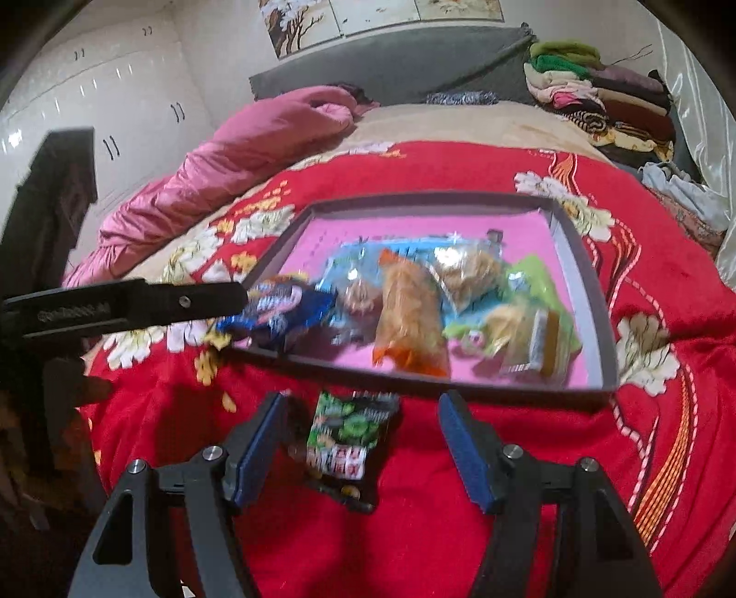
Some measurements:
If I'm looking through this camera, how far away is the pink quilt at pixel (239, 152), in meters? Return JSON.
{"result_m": 0.611}
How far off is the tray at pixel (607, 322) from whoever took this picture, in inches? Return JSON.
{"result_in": 5.2}
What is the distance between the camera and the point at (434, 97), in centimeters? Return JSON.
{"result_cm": 131.9}
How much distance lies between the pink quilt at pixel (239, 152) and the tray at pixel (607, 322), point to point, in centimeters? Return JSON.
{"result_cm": 83.0}
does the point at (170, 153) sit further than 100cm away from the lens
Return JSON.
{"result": true}
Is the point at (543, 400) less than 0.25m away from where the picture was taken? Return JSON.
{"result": true}
